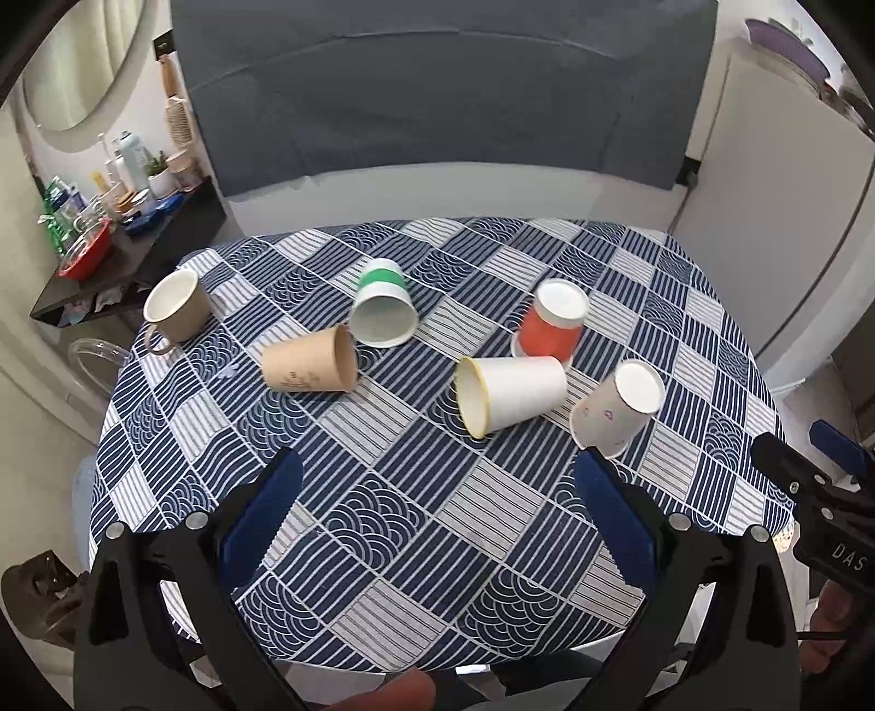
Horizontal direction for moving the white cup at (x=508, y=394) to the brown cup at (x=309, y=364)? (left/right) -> Left
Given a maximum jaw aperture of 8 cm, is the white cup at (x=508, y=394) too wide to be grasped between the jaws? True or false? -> False
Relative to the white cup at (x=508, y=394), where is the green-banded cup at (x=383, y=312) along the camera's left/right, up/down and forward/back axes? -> 11.5 cm to the left; 7.8 cm up; 7.9 cm forward
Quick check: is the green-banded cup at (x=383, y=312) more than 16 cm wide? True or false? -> False
